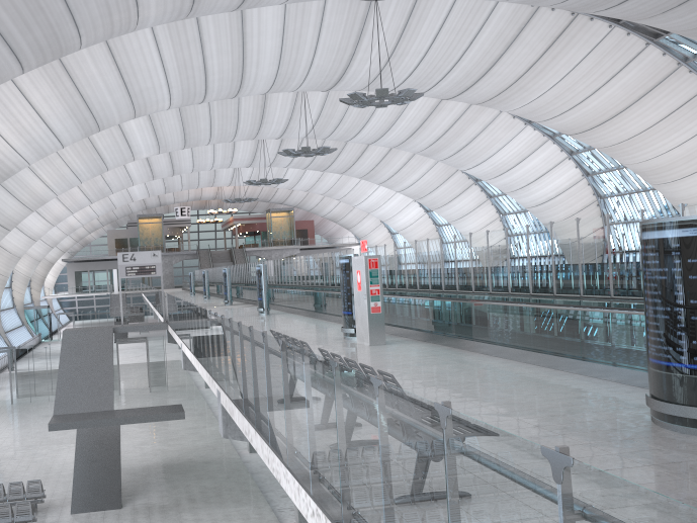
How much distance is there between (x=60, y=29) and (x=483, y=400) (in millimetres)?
22820

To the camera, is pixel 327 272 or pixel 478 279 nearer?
pixel 478 279

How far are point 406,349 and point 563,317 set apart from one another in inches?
186

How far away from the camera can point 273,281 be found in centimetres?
4720

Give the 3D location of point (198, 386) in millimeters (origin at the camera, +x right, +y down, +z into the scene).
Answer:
(-8976, 7521, 53387)

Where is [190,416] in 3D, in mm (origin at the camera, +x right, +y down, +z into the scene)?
(-7416, 7273, 41823)

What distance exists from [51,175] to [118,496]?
3994cm

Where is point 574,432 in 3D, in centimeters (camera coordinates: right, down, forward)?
(204, 155, 820)

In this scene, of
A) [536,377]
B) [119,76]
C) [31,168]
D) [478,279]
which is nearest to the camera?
[536,377]

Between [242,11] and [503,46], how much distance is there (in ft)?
46.2

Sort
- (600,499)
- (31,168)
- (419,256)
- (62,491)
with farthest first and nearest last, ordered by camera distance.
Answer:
1. (31,168)
2. (62,491)
3. (419,256)
4. (600,499)

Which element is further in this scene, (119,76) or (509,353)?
(119,76)

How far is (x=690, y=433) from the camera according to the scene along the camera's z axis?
7.83 m

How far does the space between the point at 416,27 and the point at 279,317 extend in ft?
68.1

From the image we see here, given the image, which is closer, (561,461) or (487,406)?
(561,461)

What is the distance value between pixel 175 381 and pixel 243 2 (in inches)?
1173

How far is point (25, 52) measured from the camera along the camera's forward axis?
2858 cm

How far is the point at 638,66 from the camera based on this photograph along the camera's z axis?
48347 mm

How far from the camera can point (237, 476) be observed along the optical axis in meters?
28.9

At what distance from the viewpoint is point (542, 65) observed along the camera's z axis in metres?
48.7

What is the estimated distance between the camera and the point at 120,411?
82.1ft

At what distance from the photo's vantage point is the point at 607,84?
49.7 m

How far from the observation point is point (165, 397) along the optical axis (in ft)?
161
